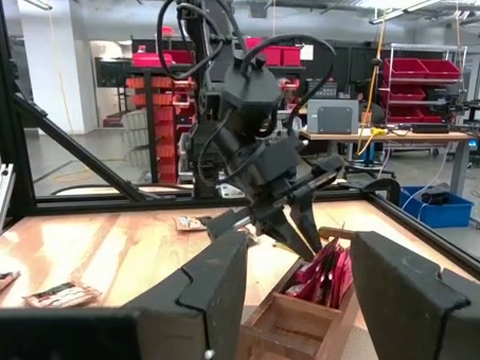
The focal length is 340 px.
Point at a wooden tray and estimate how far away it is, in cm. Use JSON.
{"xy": [296, 330], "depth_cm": 34.4}
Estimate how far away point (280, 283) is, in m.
0.380
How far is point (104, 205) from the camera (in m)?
0.701
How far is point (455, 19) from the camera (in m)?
4.822
